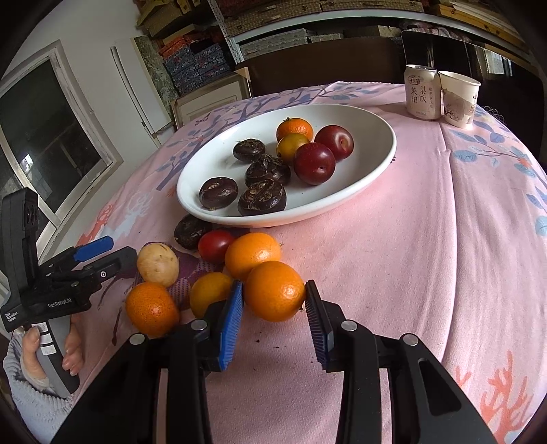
Which edge of the photo, right or left, is the white plate at (373, 134) farther from? left
If a point cloud filter discards everything nearer than a cutoff distance, which of the small red fruit at (314, 162) or the orange at (274, 293) could survive while the other is cut? the small red fruit
Suppose a sound pulse were emitted from the camera. Which would it hit sooner, the small red fruit at (314, 162) or the orange at (274, 293)? the orange
Does a rightward nudge carry the white plate at (373, 134) toward the centre or away from the centre of the image? away from the centre
If this image were a map with north pointing down, which of the small red fruit at (314, 162) or the orange at (274, 293) would lie further north? the orange
